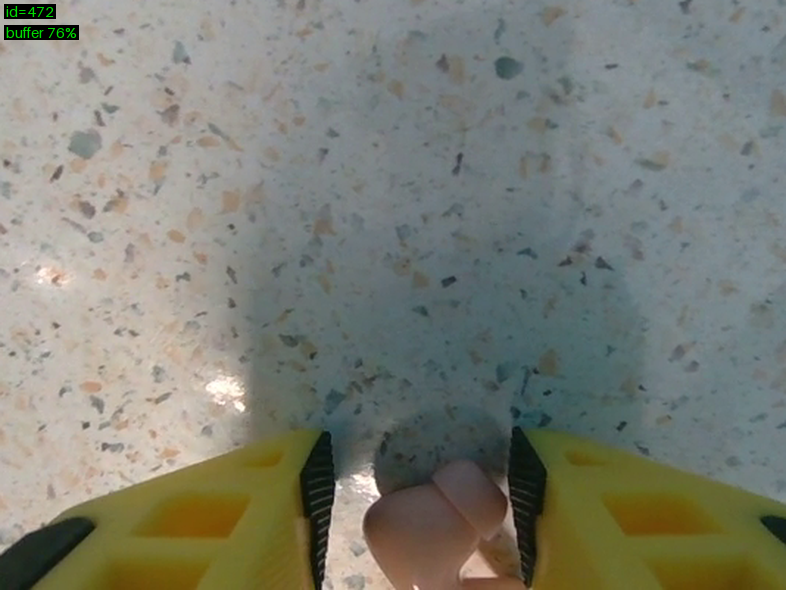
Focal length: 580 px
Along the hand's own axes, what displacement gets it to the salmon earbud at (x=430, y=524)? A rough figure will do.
Right 1 millimetre, down 2 millimetres and back 11 millimetres.

